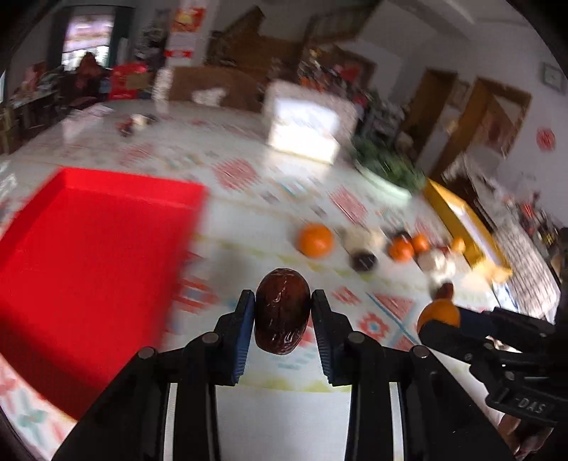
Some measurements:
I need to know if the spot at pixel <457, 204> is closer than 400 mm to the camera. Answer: no
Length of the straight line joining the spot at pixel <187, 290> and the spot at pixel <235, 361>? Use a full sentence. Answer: The spot at pixel <187, 290> and the spot at pixel <235, 361> sit about 111 mm from each other.
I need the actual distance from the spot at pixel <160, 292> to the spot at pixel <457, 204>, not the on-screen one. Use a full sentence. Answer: In the real scene, the spot at pixel <160, 292> and the spot at pixel <457, 204> are separated by 826 mm, point to point.
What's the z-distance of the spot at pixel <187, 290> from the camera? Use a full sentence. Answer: Looking through the camera, the spot at pixel <187, 290> is about 165 mm away.
